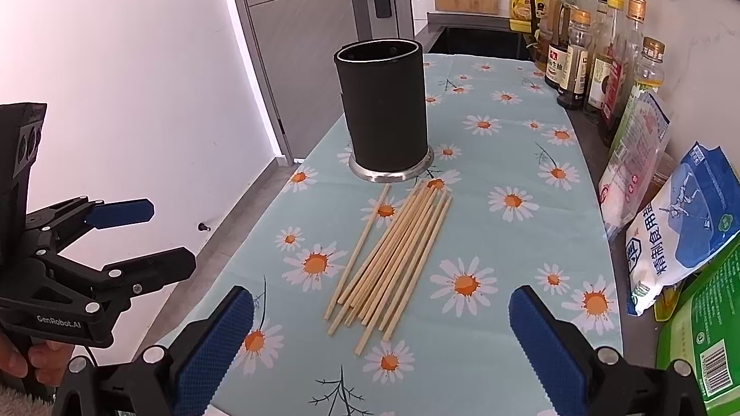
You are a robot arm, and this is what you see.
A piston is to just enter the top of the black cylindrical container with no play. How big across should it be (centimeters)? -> 9.8 cm
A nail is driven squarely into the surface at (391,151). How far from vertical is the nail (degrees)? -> 89°
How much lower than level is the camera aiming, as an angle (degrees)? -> 43°
